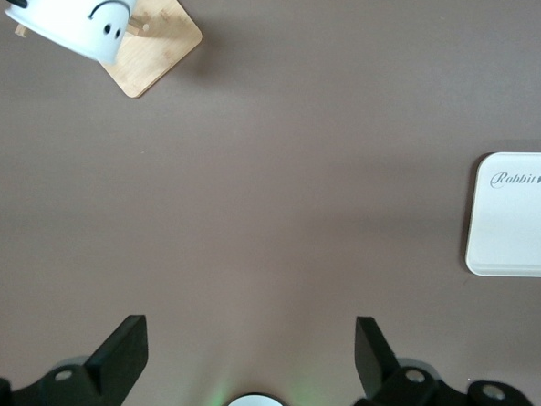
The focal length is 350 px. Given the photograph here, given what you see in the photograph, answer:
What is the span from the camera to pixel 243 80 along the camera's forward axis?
22.81 inches

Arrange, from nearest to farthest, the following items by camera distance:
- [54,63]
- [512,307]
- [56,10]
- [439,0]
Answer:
[56,10]
[439,0]
[54,63]
[512,307]

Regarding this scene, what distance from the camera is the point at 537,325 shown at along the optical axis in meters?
0.655

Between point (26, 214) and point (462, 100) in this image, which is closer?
point (462, 100)

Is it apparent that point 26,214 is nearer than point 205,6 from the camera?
No

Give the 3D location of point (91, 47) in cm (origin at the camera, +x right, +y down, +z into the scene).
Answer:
(-16.2, -14.1, 31.9)

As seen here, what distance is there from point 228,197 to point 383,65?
1.109ft

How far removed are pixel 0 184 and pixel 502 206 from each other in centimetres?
89.3

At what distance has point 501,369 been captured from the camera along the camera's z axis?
681 millimetres

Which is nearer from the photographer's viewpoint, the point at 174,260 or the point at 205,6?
the point at 205,6

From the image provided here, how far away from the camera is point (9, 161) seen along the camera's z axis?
0.629 m

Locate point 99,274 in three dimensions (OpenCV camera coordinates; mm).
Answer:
(-325, 135, 673)

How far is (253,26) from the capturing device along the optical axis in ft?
1.834

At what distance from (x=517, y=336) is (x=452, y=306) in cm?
14.3

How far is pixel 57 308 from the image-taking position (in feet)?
2.278

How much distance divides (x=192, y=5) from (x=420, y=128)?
1.369 feet

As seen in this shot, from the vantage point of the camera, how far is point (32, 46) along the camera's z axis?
581mm

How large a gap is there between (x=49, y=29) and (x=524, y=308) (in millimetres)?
823

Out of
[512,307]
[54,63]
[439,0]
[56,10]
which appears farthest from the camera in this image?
[512,307]

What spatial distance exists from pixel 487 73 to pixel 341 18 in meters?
0.251

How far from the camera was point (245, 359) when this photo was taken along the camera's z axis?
0.702 metres

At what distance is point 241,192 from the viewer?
623mm

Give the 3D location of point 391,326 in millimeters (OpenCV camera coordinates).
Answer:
(231, 235, 670)
